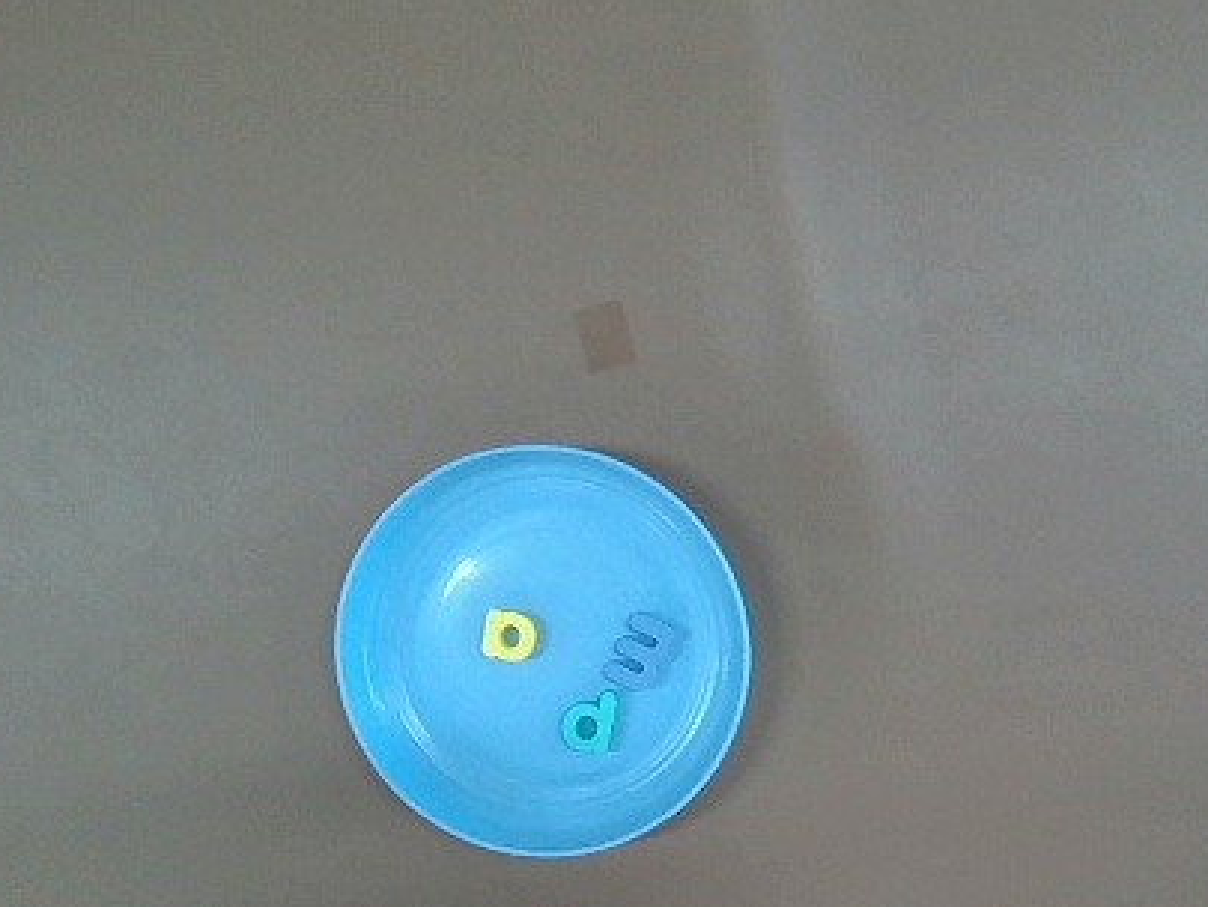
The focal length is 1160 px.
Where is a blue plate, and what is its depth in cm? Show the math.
Location: (541, 648)
Edge pixels: (395, 502), (690, 798)
Span in the image = √((690 - 395)² + (798 - 502)²) = 418 px
Actual span ≈ 19.8 cm
Distance = focal length × actual span / span in the image = 1160 × 19.8 / 418 = 54.9 cm
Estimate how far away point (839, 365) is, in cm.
55.6
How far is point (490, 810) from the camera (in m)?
0.57
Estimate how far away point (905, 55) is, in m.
0.54
